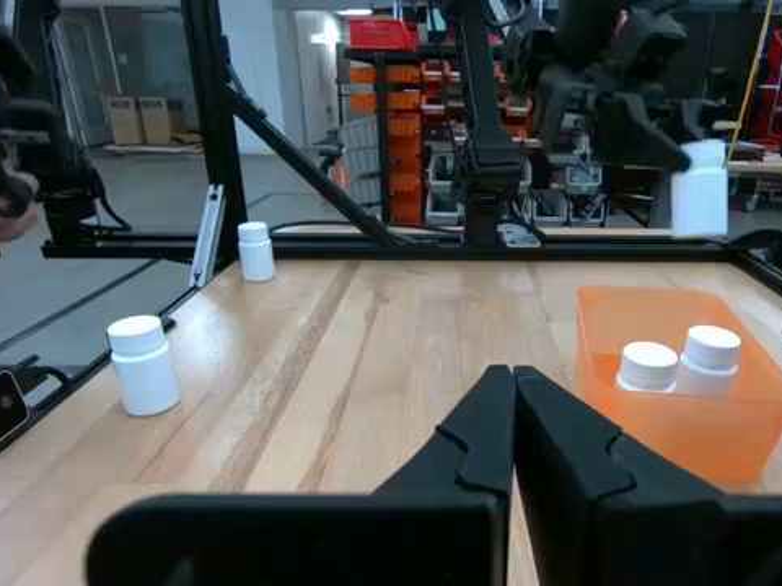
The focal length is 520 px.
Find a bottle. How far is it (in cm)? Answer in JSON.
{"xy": [140, 358], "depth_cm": 37.4}
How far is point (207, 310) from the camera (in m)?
0.54
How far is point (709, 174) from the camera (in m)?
0.38
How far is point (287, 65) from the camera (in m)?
4.04
